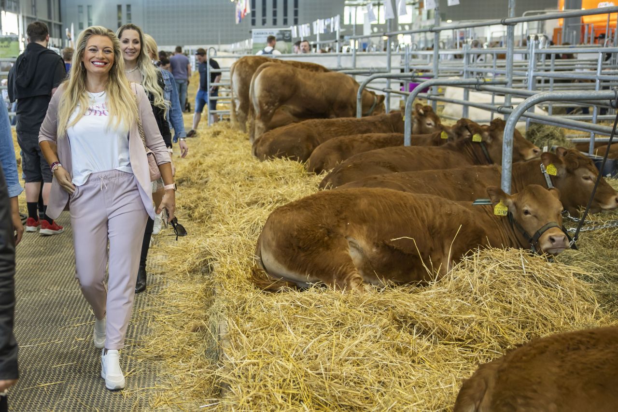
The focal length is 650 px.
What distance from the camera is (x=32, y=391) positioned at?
350 cm

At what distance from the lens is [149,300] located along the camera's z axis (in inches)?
193

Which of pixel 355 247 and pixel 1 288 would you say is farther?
pixel 355 247

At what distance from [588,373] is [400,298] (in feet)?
5.80

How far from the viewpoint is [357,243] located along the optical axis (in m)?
4.30

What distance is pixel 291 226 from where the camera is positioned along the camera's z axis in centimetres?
427

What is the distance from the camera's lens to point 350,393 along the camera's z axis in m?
2.88

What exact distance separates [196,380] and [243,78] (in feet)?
34.7

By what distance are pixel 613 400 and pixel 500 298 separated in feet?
5.83

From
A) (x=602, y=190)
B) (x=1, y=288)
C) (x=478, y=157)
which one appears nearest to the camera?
(x=1, y=288)

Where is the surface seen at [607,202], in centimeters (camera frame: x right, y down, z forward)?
(259, -3, 560)

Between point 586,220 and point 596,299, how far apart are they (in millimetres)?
1919

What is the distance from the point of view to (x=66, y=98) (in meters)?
3.56

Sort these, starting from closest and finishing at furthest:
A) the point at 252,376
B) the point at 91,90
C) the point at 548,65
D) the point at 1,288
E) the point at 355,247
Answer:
the point at 1,288
the point at 252,376
the point at 91,90
the point at 355,247
the point at 548,65

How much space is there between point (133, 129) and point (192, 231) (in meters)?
3.14

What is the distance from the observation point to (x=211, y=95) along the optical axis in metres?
17.5

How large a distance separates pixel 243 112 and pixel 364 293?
10.2m

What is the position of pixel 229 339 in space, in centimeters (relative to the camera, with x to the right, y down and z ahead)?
(-44, 74, 359)

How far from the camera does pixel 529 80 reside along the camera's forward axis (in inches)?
324

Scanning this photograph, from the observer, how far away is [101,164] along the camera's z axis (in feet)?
11.7

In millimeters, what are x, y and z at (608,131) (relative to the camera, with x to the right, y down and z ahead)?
(2068, -513, 4453)

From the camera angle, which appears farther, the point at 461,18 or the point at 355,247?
the point at 461,18

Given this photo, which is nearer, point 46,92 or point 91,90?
point 91,90
